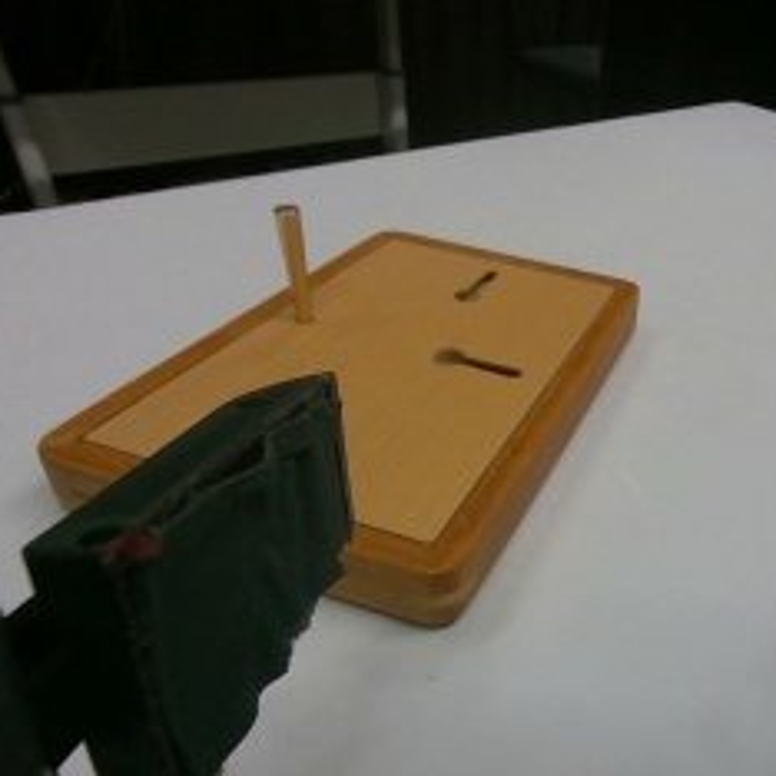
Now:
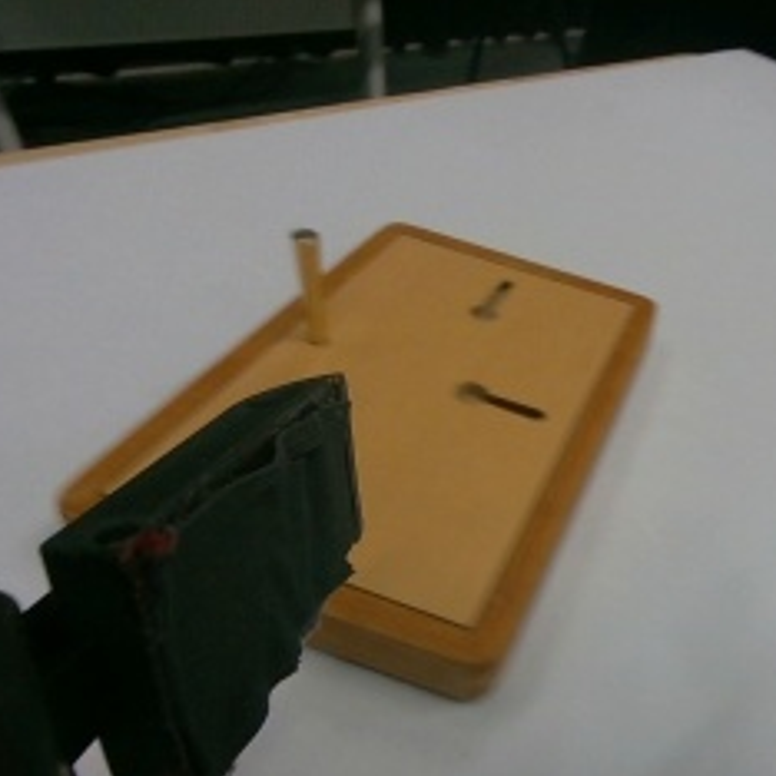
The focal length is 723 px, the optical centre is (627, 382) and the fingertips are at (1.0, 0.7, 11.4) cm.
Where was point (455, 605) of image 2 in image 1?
[420, 526]
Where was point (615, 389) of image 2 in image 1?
[594, 354]
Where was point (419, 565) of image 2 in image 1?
[386, 495]
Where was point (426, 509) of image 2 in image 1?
[397, 449]
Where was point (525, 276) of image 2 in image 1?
[511, 268]
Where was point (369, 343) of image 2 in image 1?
[353, 319]
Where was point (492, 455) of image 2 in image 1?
[468, 406]
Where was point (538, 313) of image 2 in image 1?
[521, 295]
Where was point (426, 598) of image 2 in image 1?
[390, 520]
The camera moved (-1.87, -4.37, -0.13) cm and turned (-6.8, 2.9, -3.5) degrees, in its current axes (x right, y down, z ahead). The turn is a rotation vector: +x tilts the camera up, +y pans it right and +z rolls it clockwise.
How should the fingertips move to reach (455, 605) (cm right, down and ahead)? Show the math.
Match in image 1: (420, 526)
Lens distortion: small
Corrected for the turn = (420, 526) rotated by (6.8, -2.9, 3.5) degrees = (377, 426)
Parallax in y = 426 - 605 = -179 px
Pixels from centre = 426 - 382 = 44 px
Depth = (focal length * move down - pixels from centre * move ahead) / parallax = (723 * (-4.37) - 44 * (-0.13)) / (-179) = (-3159.51 - (-5.72)) / (-179) = -3153.79 / (-179) = 17.6 cm
Right of the camera = (x - centre x) * depth / focal length = (455 - 627) * 17.6 / 723 = -4.2 cm
Down from the camera = (y - centre y) * depth / focal length = (605 - 382) * 17.6 / 723 = 5.4 cm
From the fingertips = (right, down, depth) - fingertips = (-4.2, 5.4, 17.6) - (1.0, 0.7, 11.4) = (-5.2, 4.7, 6.2) cm
Is that point where the fingertips would close? no
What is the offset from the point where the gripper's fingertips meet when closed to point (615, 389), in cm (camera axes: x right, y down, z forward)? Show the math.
Match in image 1: (594, 354)
Lens distortion: small
Corrected for the turn = (594, 354) rotated by (6.8, -2.9, 3.5) degrees = (561, 264)
Parallax in y = 264 - 389 = -125 px
Pixels from centre = 264 - 382 = -118 px
Depth = (focal length * move down - pixels from centre * move ahead) / parallax = (723 * (-4.37) - (-118) * (-0.13)) / (-125) = (-3159.51 - 15.34) / (-125) = -3174.85 / (-125) = 25.4 cm
Right of the camera = (x - centre x) * depth / focal length = (615 - 627) * 25.4 / 723 = -0.4 cm
Down from the camera = (y - centre y) * depth / focal length = (389 - 382) * 25.4 / 723 = 0.2 cm
From the fingertips = (right, down, depth) - fingertips = (-0.4, 0.2, 25.4) - (1.0, 0.7, 11.4) = (-1.4, -0.5, 14.0) cm
Is that point where the fingertips would close? no
